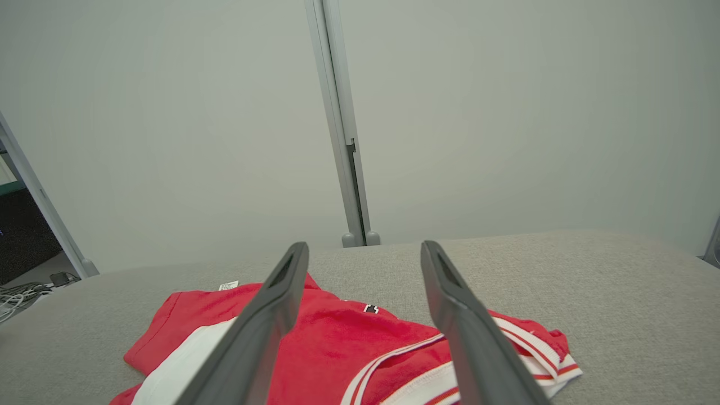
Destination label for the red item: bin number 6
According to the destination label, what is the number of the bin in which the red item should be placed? Bin number 6
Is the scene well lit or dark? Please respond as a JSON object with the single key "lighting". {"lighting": "well lit"}
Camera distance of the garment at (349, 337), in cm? 24.8 centimetres, roughly.
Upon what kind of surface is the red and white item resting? A grey, textured surface
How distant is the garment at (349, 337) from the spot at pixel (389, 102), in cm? It comes to 57.4 centimetres.
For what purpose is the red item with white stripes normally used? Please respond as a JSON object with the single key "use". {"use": "being worn as clothing"}
